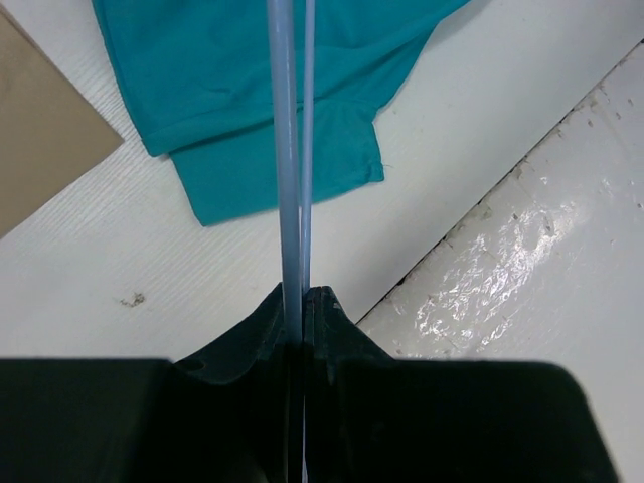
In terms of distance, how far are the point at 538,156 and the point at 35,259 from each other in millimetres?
413

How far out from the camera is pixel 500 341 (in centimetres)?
36.1

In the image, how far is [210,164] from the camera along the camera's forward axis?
0.925 feet

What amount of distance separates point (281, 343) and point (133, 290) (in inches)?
9.37

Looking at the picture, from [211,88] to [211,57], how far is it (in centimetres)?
2.0

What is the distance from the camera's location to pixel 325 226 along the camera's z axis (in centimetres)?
31.7

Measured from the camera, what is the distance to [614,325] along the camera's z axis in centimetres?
38.3

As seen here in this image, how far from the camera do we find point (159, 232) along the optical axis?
0.293 meters

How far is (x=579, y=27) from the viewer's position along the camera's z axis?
1.106 ft

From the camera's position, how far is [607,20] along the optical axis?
341 millimetres

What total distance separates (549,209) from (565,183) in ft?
0.090

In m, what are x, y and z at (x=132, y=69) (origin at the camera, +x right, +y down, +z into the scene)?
(-0.123, -0.118, 0.258)

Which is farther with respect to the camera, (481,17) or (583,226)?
(583,226)

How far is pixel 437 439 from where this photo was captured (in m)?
0.030

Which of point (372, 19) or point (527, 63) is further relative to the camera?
point (527, 63)

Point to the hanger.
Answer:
(286, 182)

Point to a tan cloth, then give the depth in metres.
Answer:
[40,131], 0.267 metres

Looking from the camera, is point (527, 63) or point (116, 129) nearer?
point (116, 129)

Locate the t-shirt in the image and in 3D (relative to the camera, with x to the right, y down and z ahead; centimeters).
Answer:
(252, 91), at (-4.4, -10.4, 26.1)

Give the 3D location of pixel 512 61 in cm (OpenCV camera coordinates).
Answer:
(16.5, -15.7, 32.9)
